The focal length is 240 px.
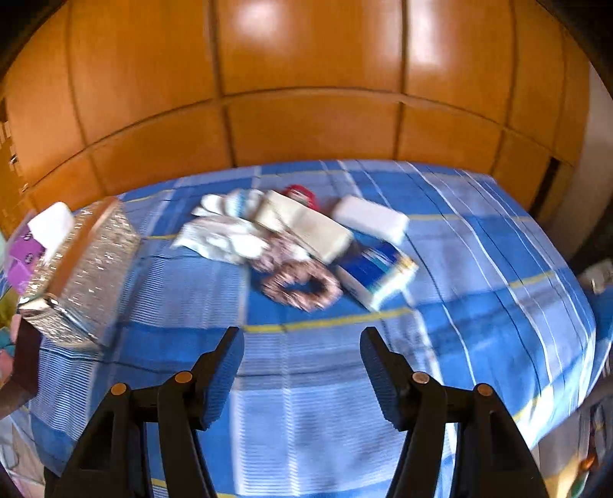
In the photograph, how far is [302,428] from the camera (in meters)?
0.15

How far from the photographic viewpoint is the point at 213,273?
0.26 metres

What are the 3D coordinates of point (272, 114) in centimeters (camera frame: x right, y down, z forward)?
(-5.9, -31.7, 41.0)

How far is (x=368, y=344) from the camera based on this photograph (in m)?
0.10

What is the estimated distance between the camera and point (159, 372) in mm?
173

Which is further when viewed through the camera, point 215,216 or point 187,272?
point 215,216

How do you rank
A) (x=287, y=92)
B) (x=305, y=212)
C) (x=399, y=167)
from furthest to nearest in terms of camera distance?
(x=399, y=167)
(x=287, y=92)
(x=305, y=212)

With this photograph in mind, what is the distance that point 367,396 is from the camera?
16.3cm

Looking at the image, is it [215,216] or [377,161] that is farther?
[377,161]

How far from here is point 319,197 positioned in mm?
368

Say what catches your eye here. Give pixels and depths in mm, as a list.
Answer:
- orange wooden wardrobe (307, 77): 355 mm
- blue-and-white packet (377, 270): 226 mm
- cream folded cloth (307, 226): 256 mm
- floral scrunchie (303, 285): 246 mm

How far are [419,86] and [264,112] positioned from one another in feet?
1.17

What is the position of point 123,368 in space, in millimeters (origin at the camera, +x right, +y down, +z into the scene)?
(-175, 100, 168)

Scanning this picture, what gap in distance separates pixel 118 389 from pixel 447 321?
264 mm

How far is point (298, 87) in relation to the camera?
0.37 metres

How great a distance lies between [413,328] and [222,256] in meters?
0.23

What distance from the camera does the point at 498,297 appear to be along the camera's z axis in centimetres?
22.0

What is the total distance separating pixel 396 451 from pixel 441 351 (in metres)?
0.10
